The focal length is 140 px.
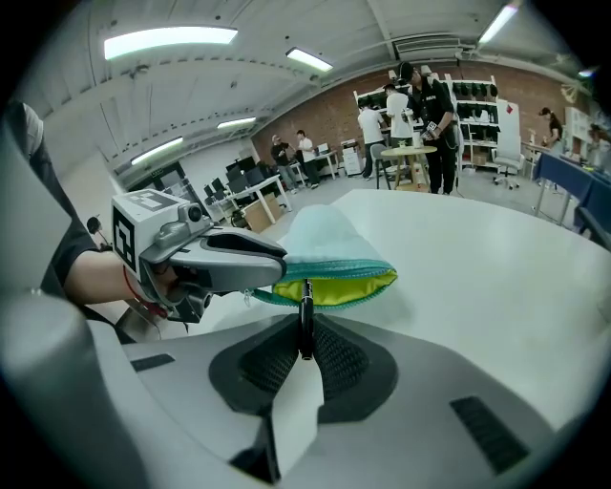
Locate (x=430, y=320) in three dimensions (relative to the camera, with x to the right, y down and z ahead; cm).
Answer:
(13.1, 8.0, 11.5)

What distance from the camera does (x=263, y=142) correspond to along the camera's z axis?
16.372 feet

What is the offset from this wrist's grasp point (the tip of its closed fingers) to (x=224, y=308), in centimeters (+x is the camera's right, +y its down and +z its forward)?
(-14.2, 6.4, 12.5)

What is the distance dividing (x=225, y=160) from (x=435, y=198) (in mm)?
6137

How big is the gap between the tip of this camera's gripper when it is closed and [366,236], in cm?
21.3

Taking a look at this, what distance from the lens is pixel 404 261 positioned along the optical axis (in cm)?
18.9

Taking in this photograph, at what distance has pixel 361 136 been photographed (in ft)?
10.578

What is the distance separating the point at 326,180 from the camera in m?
4.130

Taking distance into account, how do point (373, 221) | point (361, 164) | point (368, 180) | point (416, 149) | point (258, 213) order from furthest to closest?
point (361, 164)
point (368, 180)
point (258, 213)
point (416, 149)
point (373, 221)

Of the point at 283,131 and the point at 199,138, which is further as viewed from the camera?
the point at 283,131

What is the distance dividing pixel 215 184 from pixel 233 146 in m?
2.644

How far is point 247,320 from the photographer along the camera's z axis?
0.192 metres

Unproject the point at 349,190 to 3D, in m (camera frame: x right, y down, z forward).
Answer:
(0.889, -1.110, 2.803)

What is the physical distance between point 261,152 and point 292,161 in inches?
85.10

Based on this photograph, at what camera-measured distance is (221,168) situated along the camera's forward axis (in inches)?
176.87

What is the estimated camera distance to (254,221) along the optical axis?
244.9 centimetres

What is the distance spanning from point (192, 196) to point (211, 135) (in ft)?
6.955

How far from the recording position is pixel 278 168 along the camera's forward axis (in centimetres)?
376.0

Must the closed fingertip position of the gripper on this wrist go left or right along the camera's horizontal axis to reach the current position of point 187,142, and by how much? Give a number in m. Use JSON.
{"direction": "left", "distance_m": 3.308}

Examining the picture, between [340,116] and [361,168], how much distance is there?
1.603 meters

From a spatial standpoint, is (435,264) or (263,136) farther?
(263,136)

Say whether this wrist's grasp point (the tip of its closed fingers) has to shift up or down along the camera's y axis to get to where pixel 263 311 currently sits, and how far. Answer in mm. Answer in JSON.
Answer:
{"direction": "down", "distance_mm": 46}

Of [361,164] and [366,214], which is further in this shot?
[361,164]

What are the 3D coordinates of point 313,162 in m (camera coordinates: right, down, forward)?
(0.192, -2.215, 3.612)

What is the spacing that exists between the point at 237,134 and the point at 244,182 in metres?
3.887

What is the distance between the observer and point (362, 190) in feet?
1.498

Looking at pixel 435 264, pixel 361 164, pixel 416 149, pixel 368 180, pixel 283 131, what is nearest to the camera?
pixel 435 264
